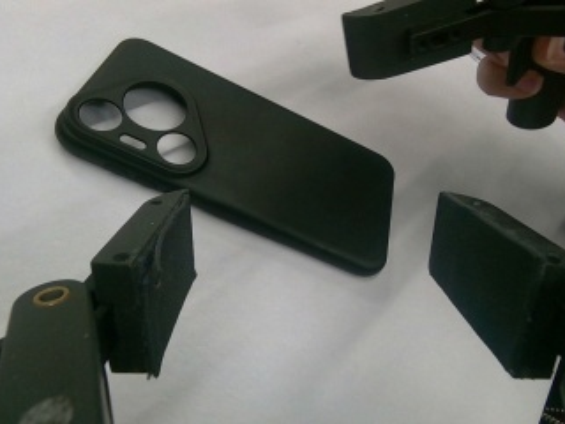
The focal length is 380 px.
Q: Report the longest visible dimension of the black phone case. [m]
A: The longest measurement of the black phone case is around 0.162 metres.
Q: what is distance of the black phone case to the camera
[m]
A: The estimated depth of the black phone case from the camera is 0.189 metres.
